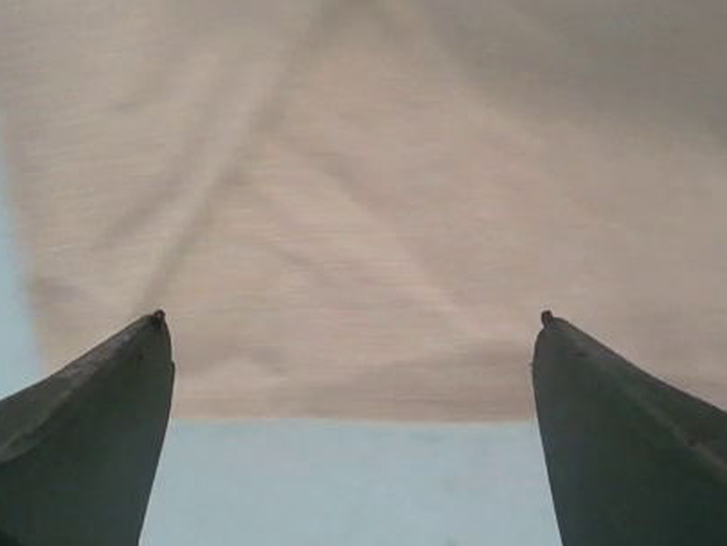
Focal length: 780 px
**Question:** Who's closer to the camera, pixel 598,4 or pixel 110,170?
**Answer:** pixel 598,4

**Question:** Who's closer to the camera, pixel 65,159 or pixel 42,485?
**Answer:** pixel 42,485

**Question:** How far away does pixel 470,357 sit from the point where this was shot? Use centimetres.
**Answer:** 24.7

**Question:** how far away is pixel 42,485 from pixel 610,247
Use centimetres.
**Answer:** 17.9

